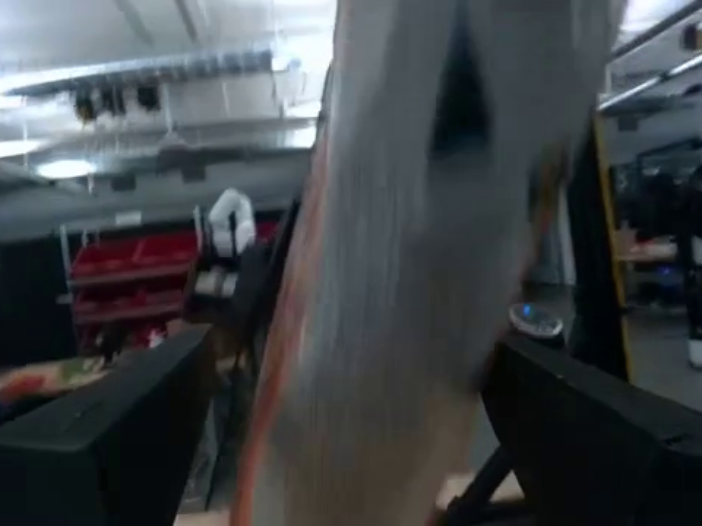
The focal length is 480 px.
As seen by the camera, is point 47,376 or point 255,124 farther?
point 255,124

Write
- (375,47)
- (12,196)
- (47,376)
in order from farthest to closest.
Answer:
(12,196)
(47,376)
(375,47)

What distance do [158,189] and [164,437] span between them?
506.9 cm

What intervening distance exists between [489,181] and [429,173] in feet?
0.03

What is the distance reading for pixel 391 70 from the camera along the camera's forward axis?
2.74 inches

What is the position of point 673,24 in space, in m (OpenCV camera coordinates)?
(2.694, -2.008, 4.206)

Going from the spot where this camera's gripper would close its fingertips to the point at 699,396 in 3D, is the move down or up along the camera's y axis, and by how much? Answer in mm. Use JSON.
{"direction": "down", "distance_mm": 807}

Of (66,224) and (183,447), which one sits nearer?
(183,447)

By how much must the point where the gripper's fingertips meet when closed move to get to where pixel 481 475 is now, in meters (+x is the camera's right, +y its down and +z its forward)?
(0.157, 0.239, 0.475)

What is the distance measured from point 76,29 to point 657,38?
492.0 cm

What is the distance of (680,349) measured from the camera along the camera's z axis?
4.06 m

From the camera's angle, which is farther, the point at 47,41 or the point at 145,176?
the point at 145,176

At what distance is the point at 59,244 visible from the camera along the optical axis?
398.7cm

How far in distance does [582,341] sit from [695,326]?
3.90m

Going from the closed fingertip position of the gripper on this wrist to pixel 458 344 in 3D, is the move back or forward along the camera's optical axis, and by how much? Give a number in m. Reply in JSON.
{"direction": "back", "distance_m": 0.025}

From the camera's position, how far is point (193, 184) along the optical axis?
475.7 cm

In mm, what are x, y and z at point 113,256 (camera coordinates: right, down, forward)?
(-1953, -55, 3726)

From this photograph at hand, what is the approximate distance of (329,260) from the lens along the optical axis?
3.04 inches

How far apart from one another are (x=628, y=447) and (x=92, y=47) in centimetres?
463.1

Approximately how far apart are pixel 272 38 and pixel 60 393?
3.16 metres

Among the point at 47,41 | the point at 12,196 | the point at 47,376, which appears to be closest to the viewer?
the point at 47,376

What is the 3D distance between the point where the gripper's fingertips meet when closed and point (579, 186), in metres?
0.57

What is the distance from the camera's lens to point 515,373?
0.09 metres

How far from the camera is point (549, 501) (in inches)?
3.31

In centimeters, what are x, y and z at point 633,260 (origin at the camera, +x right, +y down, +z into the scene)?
(280.9, -2.1, 495.1)

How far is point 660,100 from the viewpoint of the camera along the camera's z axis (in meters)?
4.90

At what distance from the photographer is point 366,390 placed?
0.08 metres
